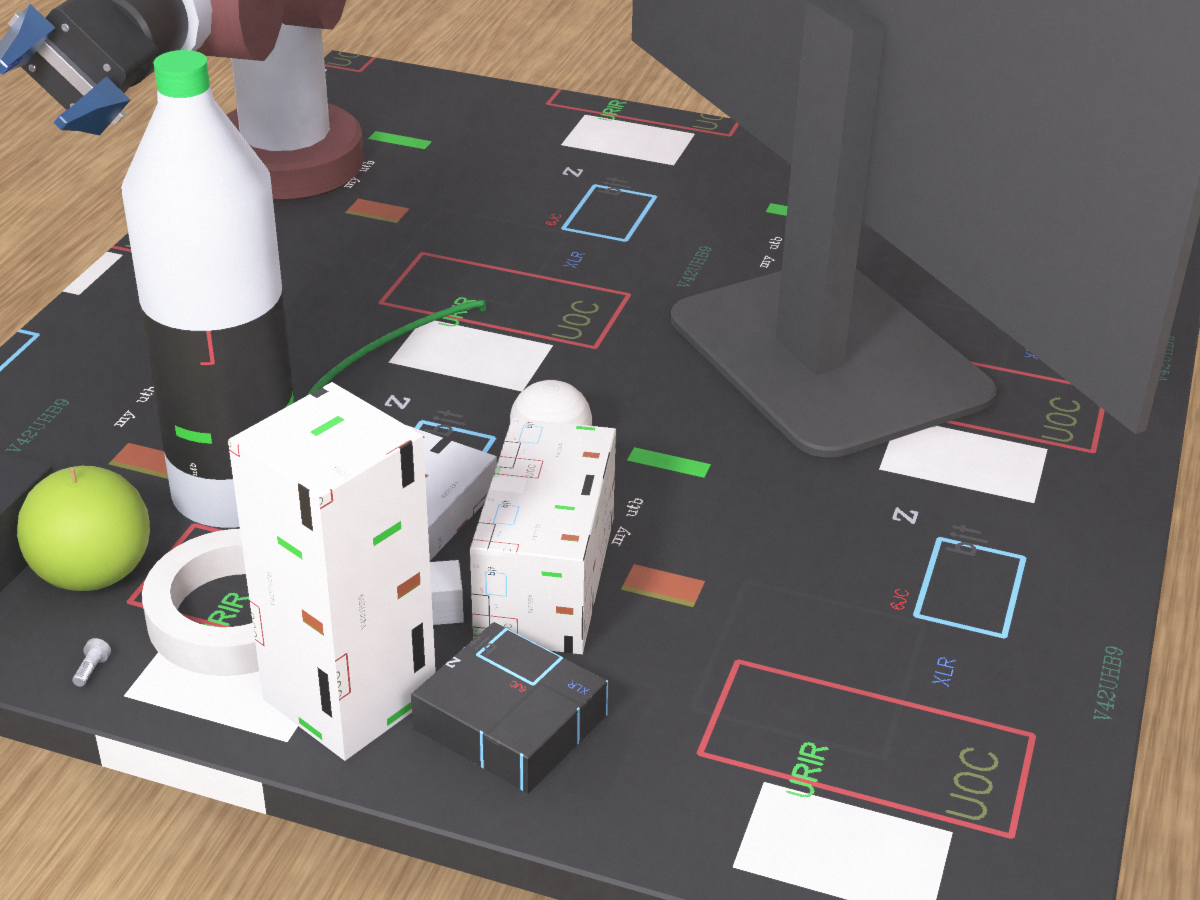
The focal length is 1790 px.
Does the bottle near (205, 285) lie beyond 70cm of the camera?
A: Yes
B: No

A

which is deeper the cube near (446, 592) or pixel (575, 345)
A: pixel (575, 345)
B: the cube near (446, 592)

A

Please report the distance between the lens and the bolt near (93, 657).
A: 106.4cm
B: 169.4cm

A

